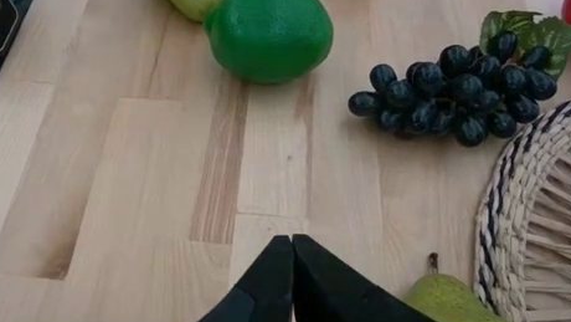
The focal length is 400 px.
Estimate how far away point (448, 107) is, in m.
0.260
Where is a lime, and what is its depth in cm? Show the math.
Location: (268, 27)
Opposite edges: (213, 50), (327, 11)
Span in the image = √((327 − 213)² + (50 − 11)²) = 120 px
True span ≈ 7.9 cm
Distance = focal length × true span / span in the image = 400 × 7.9 / 120 = 26.3 cm
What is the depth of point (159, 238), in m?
0.243
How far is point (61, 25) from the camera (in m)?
0.312
